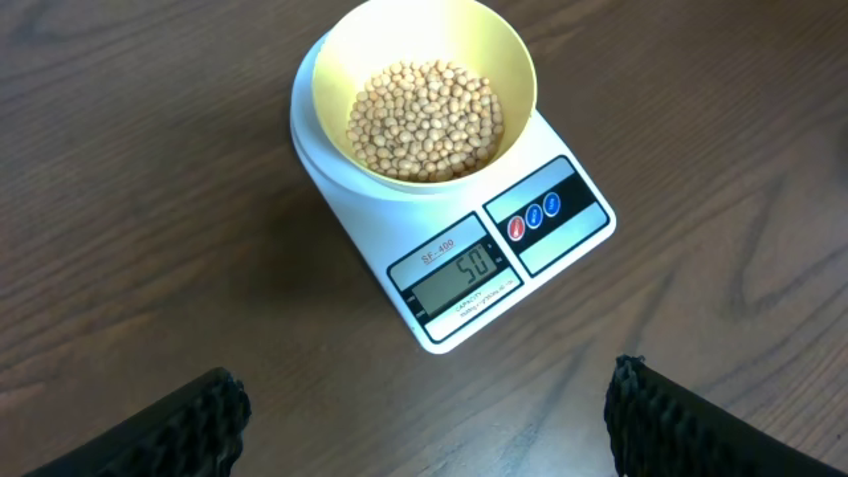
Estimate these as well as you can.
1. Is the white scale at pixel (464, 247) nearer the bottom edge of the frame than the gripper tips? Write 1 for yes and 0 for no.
0
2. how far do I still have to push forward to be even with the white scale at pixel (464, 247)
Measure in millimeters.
169
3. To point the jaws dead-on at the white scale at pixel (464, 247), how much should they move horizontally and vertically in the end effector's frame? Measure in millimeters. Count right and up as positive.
23, -51
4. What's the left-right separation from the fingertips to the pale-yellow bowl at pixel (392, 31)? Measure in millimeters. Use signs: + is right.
-21
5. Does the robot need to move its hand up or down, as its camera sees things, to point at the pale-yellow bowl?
up
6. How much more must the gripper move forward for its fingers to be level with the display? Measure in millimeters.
159
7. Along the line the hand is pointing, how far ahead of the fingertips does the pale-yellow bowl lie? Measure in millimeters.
217
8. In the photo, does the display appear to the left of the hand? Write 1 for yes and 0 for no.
0
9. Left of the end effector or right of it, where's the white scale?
right
